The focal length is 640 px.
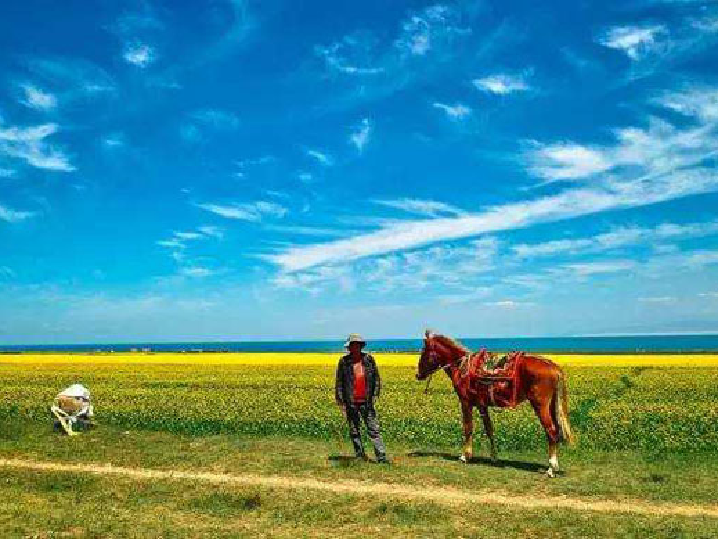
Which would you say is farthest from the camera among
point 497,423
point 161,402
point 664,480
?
point 161,402

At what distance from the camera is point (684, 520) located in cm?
1196

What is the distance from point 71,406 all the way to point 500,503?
1643cm

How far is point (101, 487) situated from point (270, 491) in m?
4.01

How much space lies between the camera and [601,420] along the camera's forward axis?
25.9 m

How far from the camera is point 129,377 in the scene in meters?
54.4

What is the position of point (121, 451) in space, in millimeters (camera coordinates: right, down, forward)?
(-7283, 5552, 19303)

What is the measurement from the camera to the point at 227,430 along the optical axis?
79.4 feet

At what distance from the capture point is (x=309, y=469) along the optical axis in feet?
55.3

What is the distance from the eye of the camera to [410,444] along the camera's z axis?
21136 mm

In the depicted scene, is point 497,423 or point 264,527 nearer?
point 264,527

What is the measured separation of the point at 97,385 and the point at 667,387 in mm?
39093

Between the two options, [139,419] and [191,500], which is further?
[139,419]

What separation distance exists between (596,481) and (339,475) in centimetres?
619

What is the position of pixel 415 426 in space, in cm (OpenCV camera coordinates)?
(216, 598, 2437)

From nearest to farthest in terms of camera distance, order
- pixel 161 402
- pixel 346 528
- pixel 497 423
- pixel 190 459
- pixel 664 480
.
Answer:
pixel 346 528 → pixel 664 480 → pixel 190 459 → pixel 497 423 → pixel 161 402

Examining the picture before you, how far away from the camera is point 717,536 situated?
429 inches

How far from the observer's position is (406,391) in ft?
130

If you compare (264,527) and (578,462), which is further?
(578,462)

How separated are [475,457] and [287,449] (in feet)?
19.0

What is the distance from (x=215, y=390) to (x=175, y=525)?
1229 inches

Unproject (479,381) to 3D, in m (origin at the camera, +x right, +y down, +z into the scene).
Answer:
(3.29, 3.07, 17.50)

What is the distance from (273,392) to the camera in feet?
127
